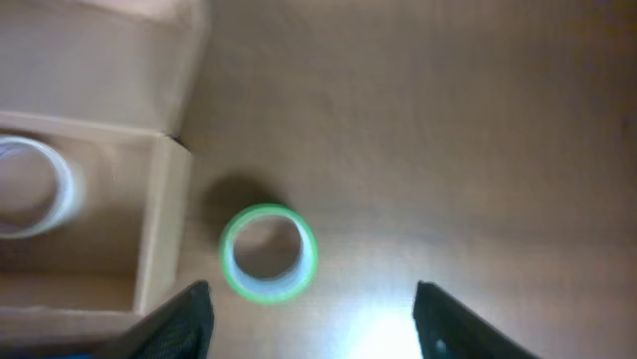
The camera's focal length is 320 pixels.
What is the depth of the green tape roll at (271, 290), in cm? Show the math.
True span ≈ 9.7 cm
Edges: (220, 254), (317, 254)
Span in the image = 317 - 220 = 97 px
Distance from the camera = focal length * true span / span in the image = 320 * 9.7 / 97 = 32.0 cm
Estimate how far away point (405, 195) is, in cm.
38.1
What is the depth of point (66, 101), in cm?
22.7
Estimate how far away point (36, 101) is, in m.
0.22
